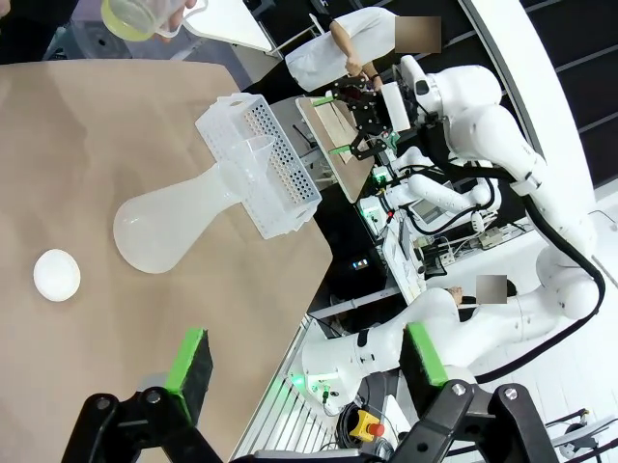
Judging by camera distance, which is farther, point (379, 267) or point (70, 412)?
point (379, 267)

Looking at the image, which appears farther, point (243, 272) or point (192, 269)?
point (243, 272)

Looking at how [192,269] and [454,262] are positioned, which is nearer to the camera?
[192,269]

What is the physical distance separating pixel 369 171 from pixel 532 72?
2.844 m

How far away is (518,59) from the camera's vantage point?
3.200 m

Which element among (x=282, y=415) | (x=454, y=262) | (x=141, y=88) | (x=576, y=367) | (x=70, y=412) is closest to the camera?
(x=70, y=412)

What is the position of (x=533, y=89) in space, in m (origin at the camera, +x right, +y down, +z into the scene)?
(2.668, -1.762, 3.270)

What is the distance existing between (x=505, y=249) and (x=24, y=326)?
4.818 metres

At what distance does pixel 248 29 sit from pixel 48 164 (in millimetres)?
1060

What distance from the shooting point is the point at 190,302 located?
0.457 meters

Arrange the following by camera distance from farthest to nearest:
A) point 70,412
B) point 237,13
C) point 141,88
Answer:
point 237,13 > point 141,88 > point 70,412

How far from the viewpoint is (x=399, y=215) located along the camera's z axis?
244.3cm

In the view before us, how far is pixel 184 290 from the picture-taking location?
1.489 feet

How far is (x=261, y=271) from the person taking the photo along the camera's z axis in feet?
2.069

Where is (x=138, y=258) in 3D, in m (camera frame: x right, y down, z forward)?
(-0.214, 0.027, 0.406)

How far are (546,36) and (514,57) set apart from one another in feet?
1.865

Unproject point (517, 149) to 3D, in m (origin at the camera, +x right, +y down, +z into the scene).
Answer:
(0.319, -0.136, 0.456)

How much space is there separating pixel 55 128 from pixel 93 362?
0.286 meters

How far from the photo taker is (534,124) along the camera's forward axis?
3430 mm

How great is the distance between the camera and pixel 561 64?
302.5 centimetres

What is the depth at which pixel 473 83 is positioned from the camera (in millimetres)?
530

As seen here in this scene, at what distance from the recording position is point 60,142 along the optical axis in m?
0.347

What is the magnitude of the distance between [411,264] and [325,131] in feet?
3.448
